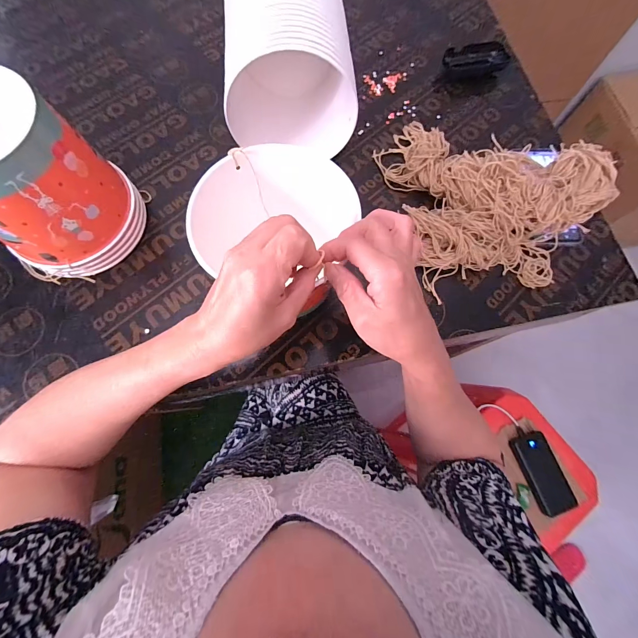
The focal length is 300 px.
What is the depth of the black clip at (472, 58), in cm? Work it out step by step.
Edge pixels: (442, 64), (510, 57)
Actual size ≈ 12.0 cm
Apparent size = sqrt((510 - 442)^2 + (64 - 57)^2) = 68 px
Depth = focal length * actual size / apparent size = 300 * 12.0 / 68 = 52.9 cm
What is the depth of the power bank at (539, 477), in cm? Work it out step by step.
Edge pixels: (516, 426), (561, 514)
Actual size ≈ 21.1 cm
Apparent size = sqrt((561 - 516)^2 + (514 - 426)^2) = 99 px
Depth = focal length * actual size / apparent size = 300 * 21.1 / 99 = 63.9 cm
